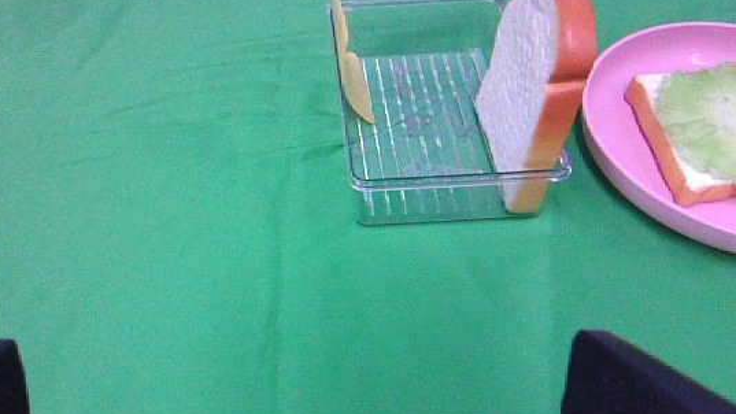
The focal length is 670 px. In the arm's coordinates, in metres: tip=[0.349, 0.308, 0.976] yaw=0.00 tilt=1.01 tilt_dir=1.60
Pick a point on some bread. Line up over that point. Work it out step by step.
Bread: at (542, 59)
Spot straight below the gripper: below the image
Error right in the image ≈ 0.133 m
Error up in the image ≈ 0.242 m
Image right, in the arm's axes = (cos(yaw), sin(yaw)) = (cos(0.00), sin(0.00)) = (1.000, 0.000)
Image up, in the arm's axes = (-sin(yaw), cos(yaw)) = (0.000, 1.000)
Move = error right * image right + error up * image up = 0.133 * (1.000, 0.000) + 0.242 * (0.000, 1.000) = (0.133, 0.242) m
Target = tip + move = (0.349, 0.308) + (0.133, 0.242) = (0.482, 0.550) m
Distance to move = sqrt(0.133^2 + 0.242^2) = 0.276 m
Lined up before moving (within 0.02 m)? 0.276 >= 0.02, so no
